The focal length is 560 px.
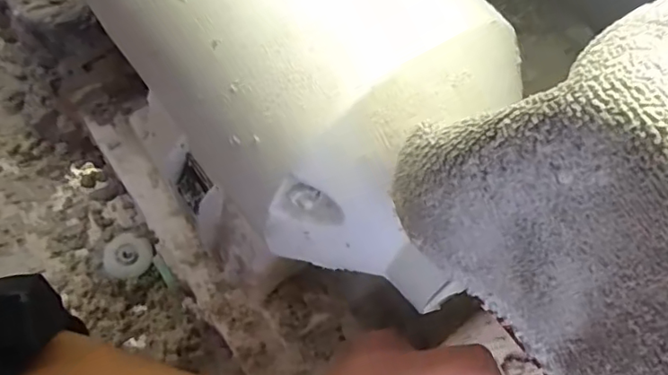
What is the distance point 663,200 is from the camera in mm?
94

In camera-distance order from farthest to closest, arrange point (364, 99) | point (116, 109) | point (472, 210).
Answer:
point (116, 109), point (364, 99), point (472, 210)

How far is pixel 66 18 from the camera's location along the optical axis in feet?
1.107

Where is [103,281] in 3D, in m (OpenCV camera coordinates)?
(-0.158, 0.064, 0.386)

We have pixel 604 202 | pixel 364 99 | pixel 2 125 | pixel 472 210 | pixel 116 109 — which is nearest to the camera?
pixel 604 202

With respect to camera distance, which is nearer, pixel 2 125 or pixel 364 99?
pixel 364 99

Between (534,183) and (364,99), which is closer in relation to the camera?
(534,183)

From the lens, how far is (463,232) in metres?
0.136

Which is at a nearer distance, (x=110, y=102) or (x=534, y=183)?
(x=534, y=183)

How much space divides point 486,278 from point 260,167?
8.3 cm

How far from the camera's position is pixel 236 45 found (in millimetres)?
193

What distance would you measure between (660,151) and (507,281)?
2.41 inches

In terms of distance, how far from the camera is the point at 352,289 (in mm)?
307

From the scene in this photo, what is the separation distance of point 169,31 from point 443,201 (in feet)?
0.431

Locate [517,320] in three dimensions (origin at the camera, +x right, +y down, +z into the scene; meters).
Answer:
(0.049, 0.035, 0.149)

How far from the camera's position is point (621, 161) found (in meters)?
0.097

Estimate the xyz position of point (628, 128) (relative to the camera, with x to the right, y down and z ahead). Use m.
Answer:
(0.049, -0.010, 0.093)

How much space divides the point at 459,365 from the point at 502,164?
4.49 inches

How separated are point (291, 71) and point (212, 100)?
36 mm

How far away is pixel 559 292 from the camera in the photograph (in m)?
0.131

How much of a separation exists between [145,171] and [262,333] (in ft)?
0.442

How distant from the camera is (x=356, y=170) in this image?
0.590 feet

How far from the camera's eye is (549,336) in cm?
14.5
